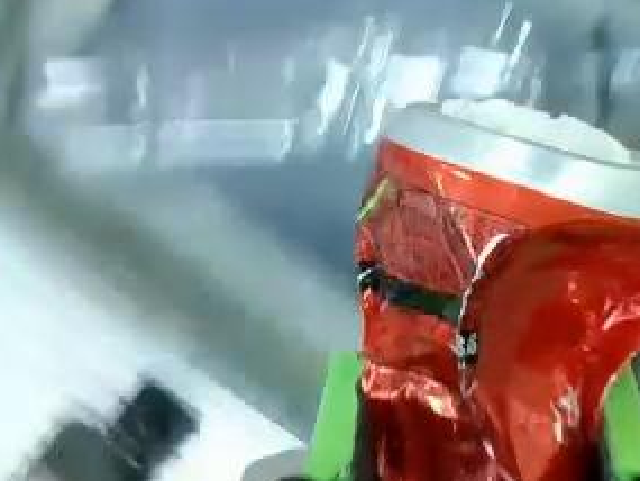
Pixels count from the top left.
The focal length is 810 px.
the red can near (499, 389) z-depth (cm) ... 12
camera range to the spot at (214, 138) (cm) ... 37
closer to camera (the spot at (194, 423) vs the spot at (414, 309)) ... spot at (414, 309)
farther of the spot at (12, 219) and the spot at (573, 354) ... spot at (12, 219)
range to the spot at (524, 219) (cm) ... 12
